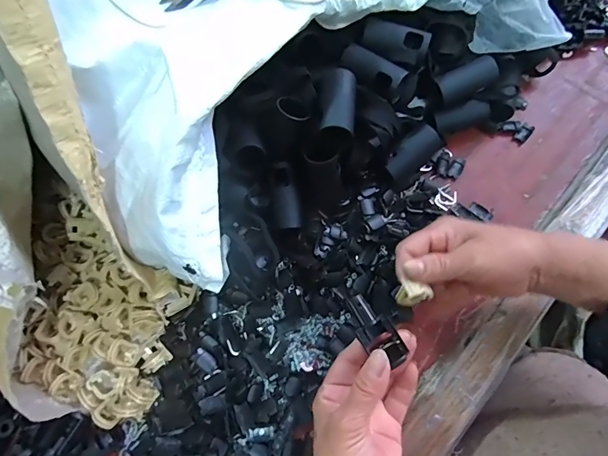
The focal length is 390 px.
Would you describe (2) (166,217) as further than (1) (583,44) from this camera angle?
No

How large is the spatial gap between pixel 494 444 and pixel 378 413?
122mm

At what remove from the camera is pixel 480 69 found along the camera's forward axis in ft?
1.26

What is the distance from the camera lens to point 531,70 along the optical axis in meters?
0.44

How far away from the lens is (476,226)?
0.29 metres

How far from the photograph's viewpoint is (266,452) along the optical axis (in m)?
0.33

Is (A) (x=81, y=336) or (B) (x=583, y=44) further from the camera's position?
(B) (x=583, y=44)

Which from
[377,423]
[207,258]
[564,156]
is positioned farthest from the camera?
[564,156]

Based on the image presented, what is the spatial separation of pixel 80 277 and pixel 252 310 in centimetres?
16.2

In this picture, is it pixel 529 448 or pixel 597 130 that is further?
pixel 597 130

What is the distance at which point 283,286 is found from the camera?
14.43 inches

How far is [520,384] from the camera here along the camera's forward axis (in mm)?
393

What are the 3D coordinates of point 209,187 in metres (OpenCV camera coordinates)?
(-0.076, -0.032, 0.322)

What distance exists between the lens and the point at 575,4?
1.452 ft

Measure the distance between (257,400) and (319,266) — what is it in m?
0.13

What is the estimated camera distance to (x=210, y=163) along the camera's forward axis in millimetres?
320

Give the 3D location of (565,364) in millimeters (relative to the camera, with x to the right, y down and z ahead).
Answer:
(280, 147, 408)

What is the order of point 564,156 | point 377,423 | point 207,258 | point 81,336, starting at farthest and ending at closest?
point 564,156
point 81,336
point 207,258
point 377,423

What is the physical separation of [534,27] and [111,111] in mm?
405

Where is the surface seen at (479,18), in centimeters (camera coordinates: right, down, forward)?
(17.7, -21.1, 40.0)

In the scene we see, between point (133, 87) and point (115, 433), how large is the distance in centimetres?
29.7

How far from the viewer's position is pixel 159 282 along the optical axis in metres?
0.35

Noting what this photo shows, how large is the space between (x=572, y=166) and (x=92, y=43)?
18.37 inches
